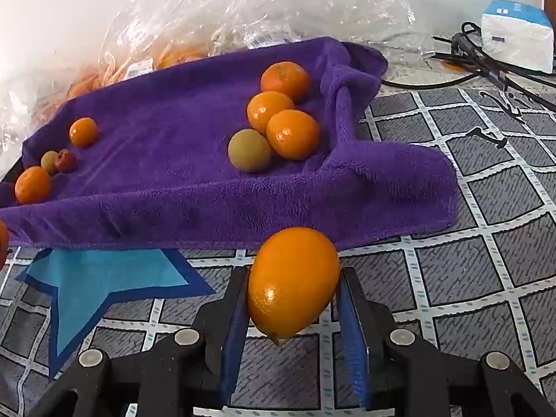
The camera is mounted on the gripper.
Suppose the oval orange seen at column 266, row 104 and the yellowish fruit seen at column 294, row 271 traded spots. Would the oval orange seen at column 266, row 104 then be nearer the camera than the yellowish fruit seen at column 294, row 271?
yes

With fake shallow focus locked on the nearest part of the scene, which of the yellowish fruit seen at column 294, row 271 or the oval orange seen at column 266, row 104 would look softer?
the oval orange

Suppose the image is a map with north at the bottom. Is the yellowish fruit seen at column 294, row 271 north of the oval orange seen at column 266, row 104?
yes

